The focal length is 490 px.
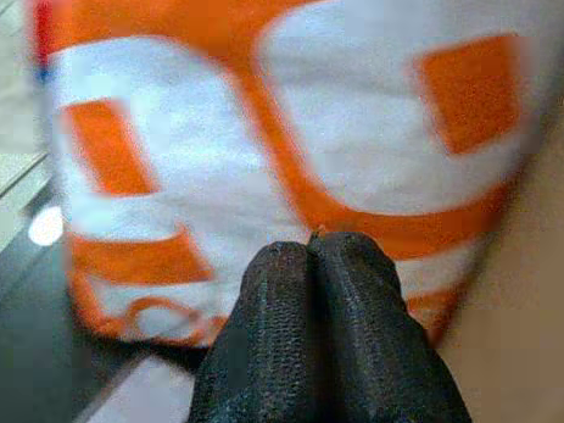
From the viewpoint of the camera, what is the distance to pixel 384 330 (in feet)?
0.22

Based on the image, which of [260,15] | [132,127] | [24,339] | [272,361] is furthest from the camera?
[24,339]

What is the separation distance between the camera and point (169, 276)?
1.026ft

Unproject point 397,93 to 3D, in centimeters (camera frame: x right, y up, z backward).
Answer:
(5.3, 5.5, -23.0)

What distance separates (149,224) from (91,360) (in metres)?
0.12

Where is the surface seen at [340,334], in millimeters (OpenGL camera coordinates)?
(8, -17, -68)

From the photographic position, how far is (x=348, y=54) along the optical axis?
22.3 centimetres

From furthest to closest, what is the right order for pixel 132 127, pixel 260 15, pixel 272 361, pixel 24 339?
1. pixel 24 339
2. pixel 132 127
3. pixel 260 15
4. pixel 272 361

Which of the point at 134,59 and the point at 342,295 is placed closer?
the point at 342,295

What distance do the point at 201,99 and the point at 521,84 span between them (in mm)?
157

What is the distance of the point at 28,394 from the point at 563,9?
0.38 metres

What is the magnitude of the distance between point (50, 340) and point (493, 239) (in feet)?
1.02

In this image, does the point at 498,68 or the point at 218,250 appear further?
the point at 218,250

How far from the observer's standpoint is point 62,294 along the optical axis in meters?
0.39

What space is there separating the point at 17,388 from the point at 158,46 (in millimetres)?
244

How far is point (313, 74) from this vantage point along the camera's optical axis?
0.760 feet

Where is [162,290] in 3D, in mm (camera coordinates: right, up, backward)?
(-79, -52, -321)

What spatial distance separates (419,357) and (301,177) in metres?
0.20

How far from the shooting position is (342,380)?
6.3 cm

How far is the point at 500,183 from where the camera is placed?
10.76 inches

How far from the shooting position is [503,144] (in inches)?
10.05

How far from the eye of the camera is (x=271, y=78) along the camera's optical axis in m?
0.24
